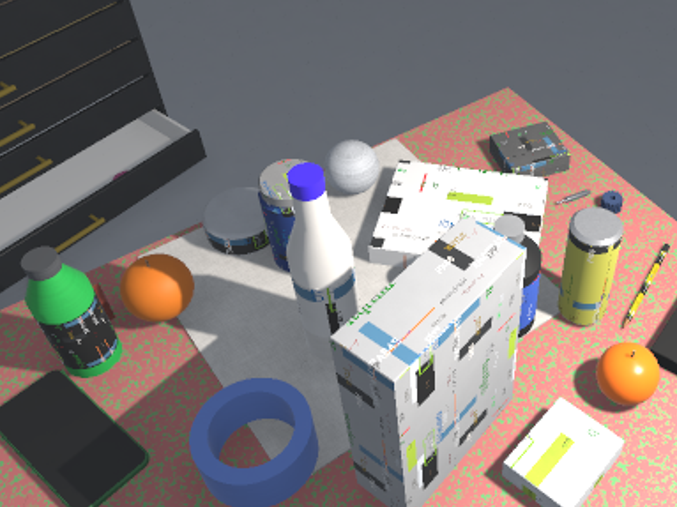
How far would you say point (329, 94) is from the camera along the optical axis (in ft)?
7.11

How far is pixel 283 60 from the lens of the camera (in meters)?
2.29

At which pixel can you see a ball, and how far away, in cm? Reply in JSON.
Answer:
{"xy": [350, 166], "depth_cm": 95.2}

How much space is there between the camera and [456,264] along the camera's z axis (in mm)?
611

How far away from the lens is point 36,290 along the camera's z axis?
78.3 cm

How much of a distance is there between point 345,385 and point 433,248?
0.12 m

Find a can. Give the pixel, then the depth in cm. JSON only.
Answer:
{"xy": [235, 221], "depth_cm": 94.0}

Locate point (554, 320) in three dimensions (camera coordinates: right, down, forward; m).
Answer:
(0.233, 0.074, 0.841)

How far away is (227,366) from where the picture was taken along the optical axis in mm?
850

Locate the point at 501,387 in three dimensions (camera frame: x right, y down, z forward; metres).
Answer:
(0.152, 0.126, 0.735)

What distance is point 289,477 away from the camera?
28.51 inches

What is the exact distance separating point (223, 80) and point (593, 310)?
1.64 meters

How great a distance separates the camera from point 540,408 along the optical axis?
0.77 m

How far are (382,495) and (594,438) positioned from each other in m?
0.20

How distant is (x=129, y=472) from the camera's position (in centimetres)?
77.8
